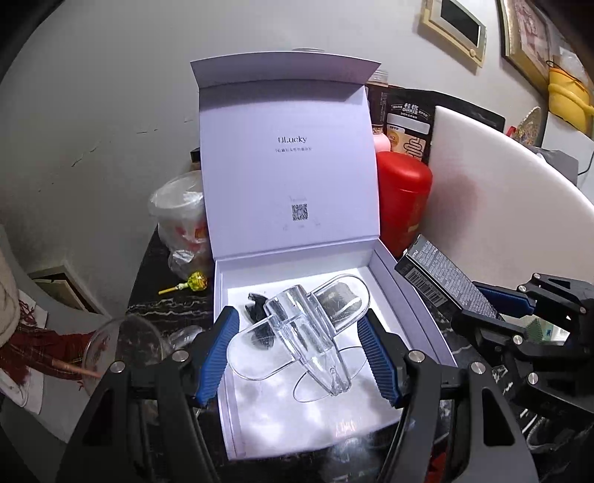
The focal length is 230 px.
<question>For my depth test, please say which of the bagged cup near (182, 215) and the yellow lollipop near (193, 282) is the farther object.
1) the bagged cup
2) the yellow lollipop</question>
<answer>2</answer>
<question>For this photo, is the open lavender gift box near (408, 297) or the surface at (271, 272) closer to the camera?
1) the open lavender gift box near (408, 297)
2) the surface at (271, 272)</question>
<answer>1</answer>
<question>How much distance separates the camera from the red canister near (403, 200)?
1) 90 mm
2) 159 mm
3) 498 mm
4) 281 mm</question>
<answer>4</answer>
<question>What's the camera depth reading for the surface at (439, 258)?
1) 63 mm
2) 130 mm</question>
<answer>2</answer>
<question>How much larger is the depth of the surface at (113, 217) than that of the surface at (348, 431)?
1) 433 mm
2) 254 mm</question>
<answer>2</answer>
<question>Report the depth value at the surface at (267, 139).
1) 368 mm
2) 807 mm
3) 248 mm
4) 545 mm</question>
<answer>3</answer>
